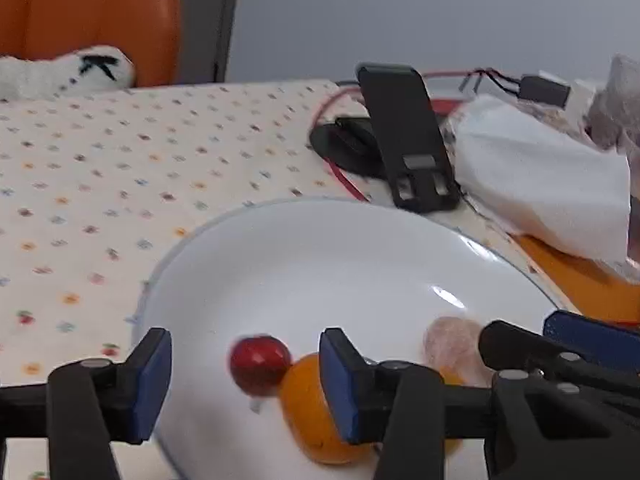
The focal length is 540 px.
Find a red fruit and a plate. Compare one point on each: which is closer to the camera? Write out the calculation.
Red fruit: at (259, 361), depth ≈ 21.0 cm
Plate: at (291, 269), depth ≈ 27.4 cm
Depths: 21.0 < 27.4
Closer: red fruit
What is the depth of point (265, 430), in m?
0.207
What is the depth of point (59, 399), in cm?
8.9
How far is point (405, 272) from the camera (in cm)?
28.3
